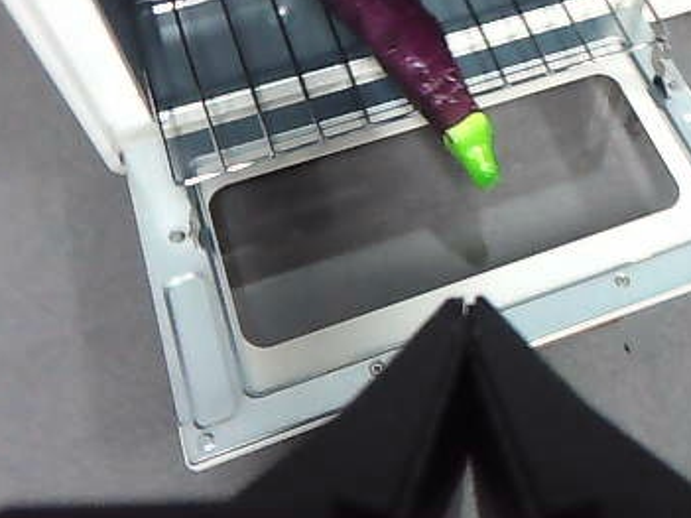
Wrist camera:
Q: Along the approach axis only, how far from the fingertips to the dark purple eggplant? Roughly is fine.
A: In the pointing direction, the distance still to close between the jaws and the dark purple eggplant is 294 millimetres.
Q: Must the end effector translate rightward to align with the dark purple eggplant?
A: no
